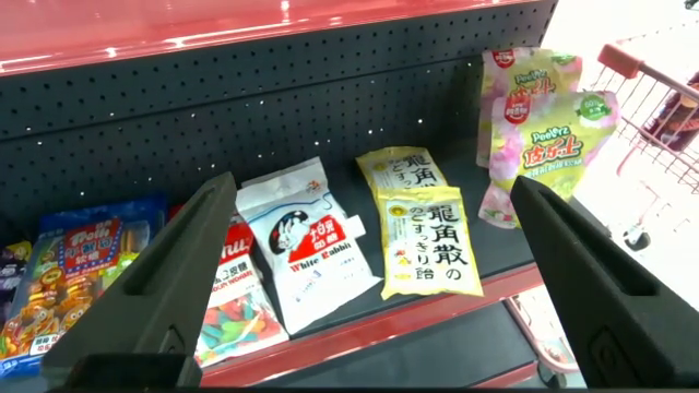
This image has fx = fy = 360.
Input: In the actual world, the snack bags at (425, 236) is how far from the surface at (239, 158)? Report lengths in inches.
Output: 12.4 in
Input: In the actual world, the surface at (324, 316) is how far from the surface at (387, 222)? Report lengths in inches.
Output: 6.5 in
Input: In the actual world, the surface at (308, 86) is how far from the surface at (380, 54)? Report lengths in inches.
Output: 4.7 in
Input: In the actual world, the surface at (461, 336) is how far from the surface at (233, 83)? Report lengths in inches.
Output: 28.3 in
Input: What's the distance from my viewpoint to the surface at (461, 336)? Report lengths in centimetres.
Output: 83.4 cm
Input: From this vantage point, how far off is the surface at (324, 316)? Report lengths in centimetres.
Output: 45.7 cm
